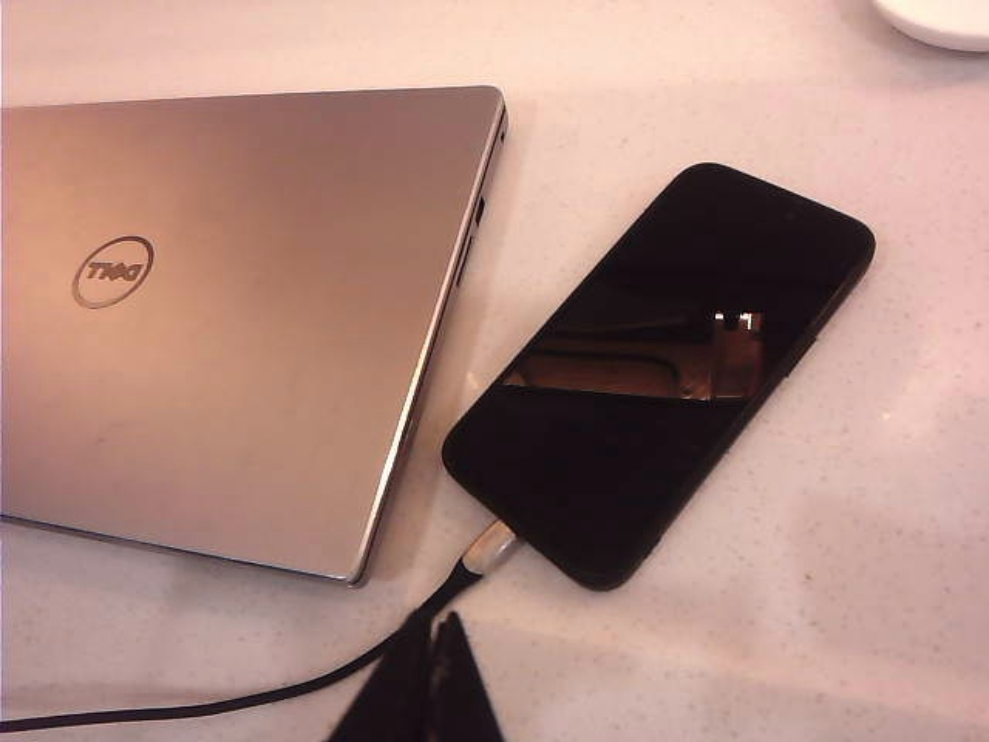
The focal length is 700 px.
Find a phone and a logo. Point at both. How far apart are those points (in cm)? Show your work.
Phone: at (592, 439), depth ~ 23.8 cm
Logo: at (115, 269), depth ~ 32.0 cm
Difference across the image ~ 21.7 cm
Depth difference = 32.0 - 23.8 = 8.2 cm
Distance = sqrt(difference across the image**2 + depth difference**2) = sqrt(21.7**2 + 8.2**2) = 23.2 cm
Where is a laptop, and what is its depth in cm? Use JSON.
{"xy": [232, 269], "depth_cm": 30.3}
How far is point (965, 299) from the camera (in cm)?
24.4
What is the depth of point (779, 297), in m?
0.248
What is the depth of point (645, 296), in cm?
26.1
